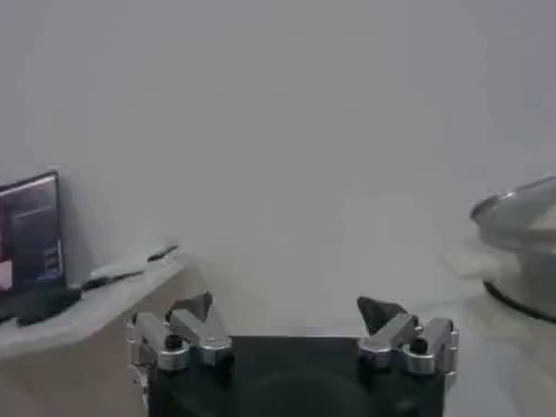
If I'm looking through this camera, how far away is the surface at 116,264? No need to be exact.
29 in
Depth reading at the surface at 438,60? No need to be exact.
27 in
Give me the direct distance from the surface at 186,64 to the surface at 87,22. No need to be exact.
10 in
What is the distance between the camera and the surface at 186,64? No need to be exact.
30 in
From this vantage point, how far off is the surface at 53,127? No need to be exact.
32 in
